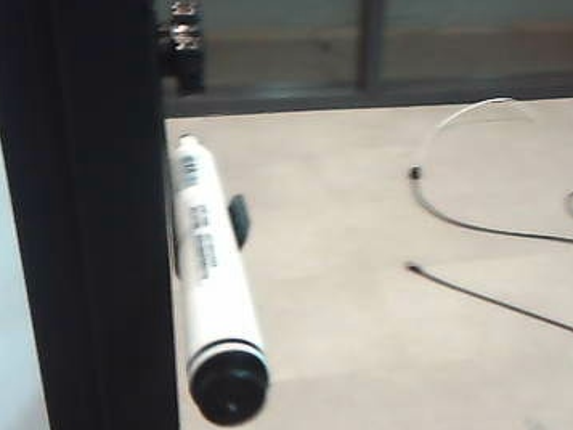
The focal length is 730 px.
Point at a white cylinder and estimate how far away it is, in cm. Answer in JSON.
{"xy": [227, 361], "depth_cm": 13.6}
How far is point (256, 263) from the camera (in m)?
1.621
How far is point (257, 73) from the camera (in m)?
2.249
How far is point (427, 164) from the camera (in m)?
2.090
